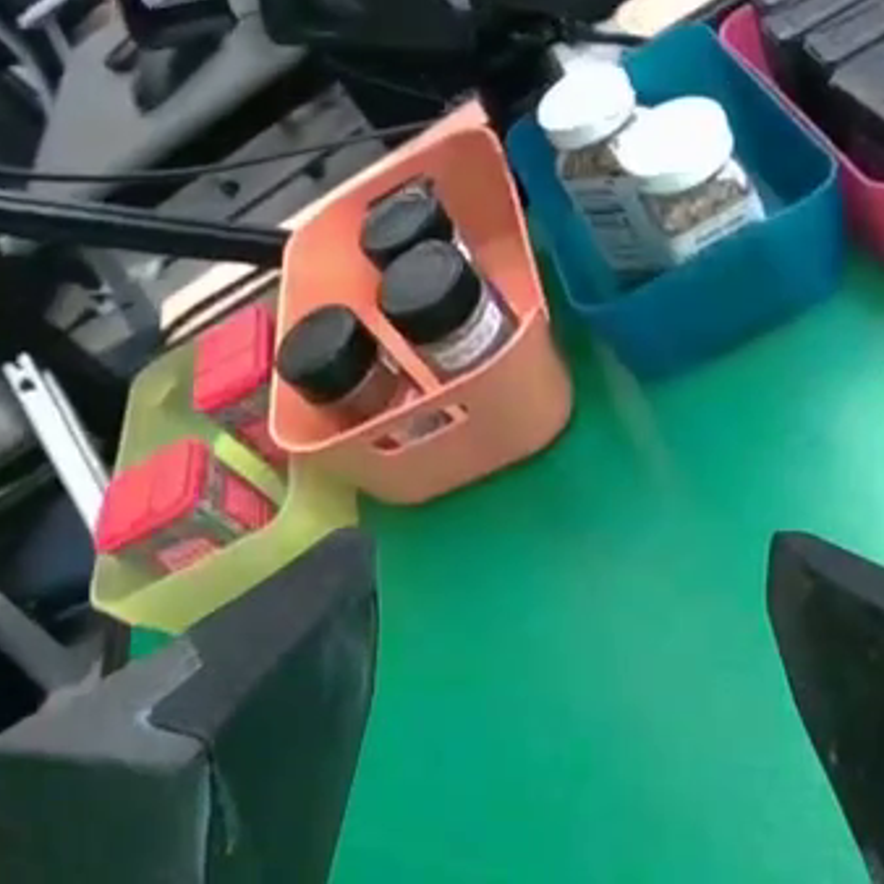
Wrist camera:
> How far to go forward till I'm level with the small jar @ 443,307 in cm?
26.5 centimetres
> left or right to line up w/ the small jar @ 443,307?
left
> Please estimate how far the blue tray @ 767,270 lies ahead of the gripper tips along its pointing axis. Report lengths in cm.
28.2 centimetres
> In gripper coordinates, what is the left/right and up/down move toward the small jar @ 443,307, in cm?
3.4 centimetres to the left, 2.8 centimetres down
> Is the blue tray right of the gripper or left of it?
right
